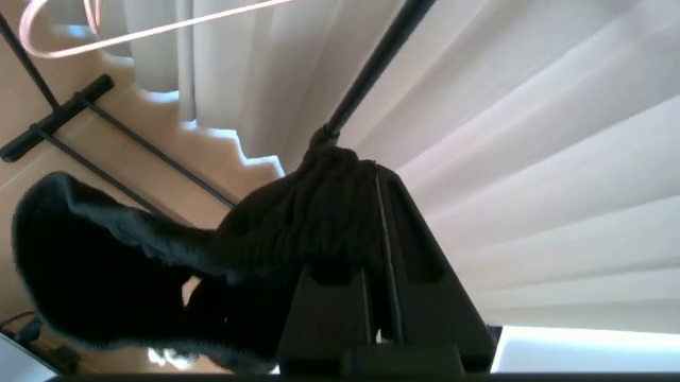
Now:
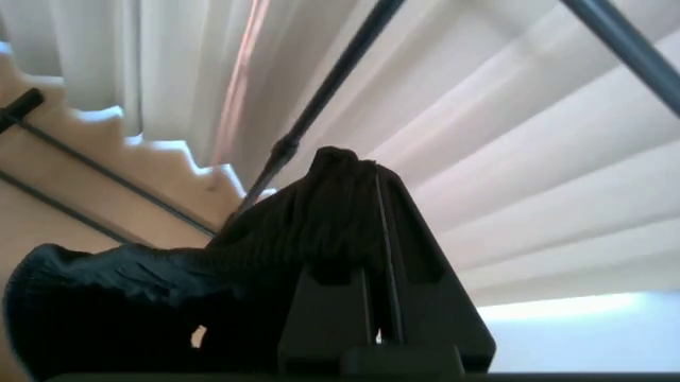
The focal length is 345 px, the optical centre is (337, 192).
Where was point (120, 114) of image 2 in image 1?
[178, 99]
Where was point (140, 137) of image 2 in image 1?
[195, 123]
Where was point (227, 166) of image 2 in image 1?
[274, 157]
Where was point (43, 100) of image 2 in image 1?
[112, 85]
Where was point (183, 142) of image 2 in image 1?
[234, 131]
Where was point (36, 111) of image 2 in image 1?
[106, 96]
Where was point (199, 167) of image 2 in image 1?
[247, 157]
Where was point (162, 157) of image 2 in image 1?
[214, 145]
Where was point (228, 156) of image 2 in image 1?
[275, 147]
